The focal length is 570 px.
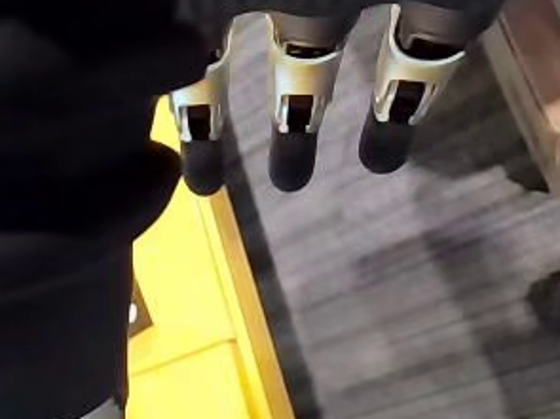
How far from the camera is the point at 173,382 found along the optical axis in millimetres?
497

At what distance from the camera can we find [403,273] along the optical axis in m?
0.66

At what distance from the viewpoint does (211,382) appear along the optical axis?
485 millimetres

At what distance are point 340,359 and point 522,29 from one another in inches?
14.85

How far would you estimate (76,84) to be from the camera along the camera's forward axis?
0.05 m

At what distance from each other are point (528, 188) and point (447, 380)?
213mm

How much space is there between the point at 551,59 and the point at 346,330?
34.9 cm

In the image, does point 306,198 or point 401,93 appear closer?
point 401,93

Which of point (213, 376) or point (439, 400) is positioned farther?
point (439, 400)

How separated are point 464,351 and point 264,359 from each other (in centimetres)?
22.3

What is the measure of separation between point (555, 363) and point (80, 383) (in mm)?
613

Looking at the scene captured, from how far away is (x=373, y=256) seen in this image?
0.68 metres

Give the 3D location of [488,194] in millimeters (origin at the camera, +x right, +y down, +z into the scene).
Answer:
(218, -12, 651)

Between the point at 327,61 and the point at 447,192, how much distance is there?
535 millimetres

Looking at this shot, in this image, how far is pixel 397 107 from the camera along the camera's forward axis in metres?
0.16

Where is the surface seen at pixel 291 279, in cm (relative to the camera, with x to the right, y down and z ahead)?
(1.5, 8.7, 71.6)

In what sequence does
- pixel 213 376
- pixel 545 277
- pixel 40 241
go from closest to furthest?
pixel 40 241, pixel 213 376, pixel 545 277

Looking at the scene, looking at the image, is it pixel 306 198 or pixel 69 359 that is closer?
pixel 69 359

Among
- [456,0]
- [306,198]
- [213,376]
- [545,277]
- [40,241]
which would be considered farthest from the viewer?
[306,198]

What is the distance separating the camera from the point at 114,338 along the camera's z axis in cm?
6.5

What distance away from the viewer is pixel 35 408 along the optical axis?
5.7 cm

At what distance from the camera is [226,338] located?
1.623 feet

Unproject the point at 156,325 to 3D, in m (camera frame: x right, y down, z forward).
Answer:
(-0.114, 0.107, 0.519)
